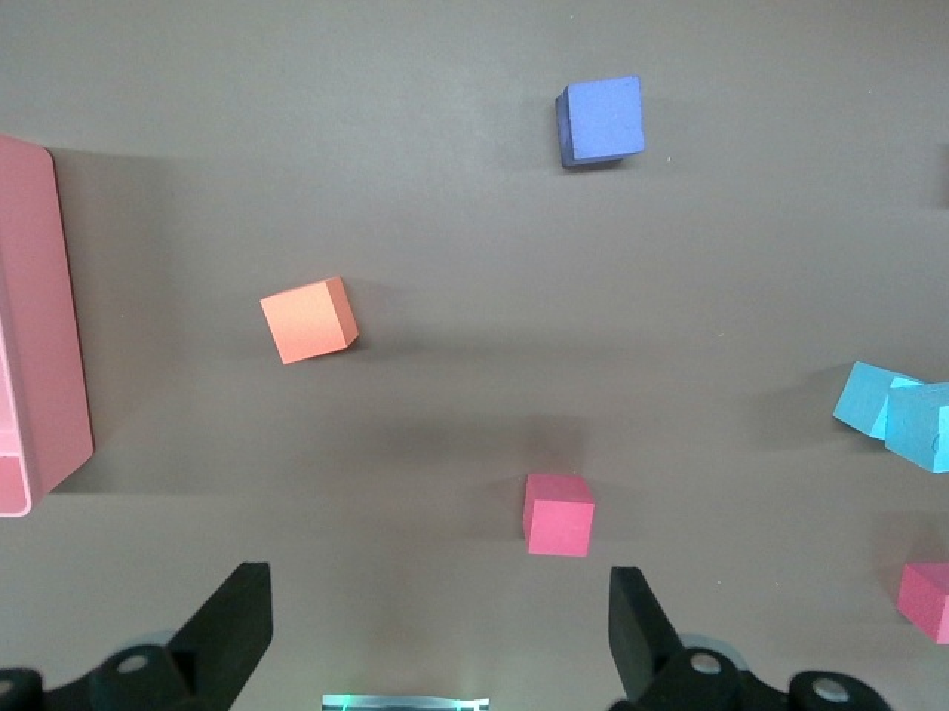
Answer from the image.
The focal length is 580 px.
In the end effector frame, the vertical misalignment between the approach axis and the block @ <312, 319> is 7.0 cm up.
Compared with the fingertips, the block @ <312, 319> sits off to the side by 13.4 cm to the left.
The image puts the block @ <312, 319> at a depth of 49.5 cm.
